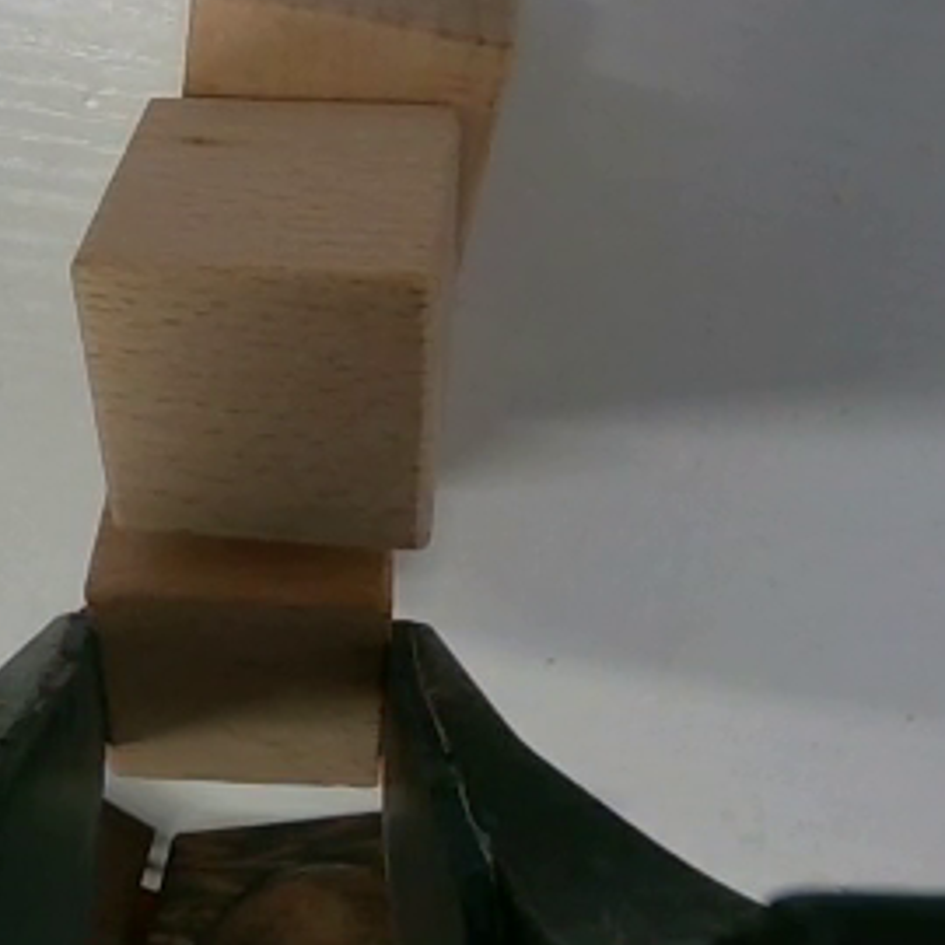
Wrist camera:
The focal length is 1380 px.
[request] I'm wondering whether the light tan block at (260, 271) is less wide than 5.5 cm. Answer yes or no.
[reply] yes
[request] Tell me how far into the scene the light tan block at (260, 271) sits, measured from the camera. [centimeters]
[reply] 10.9
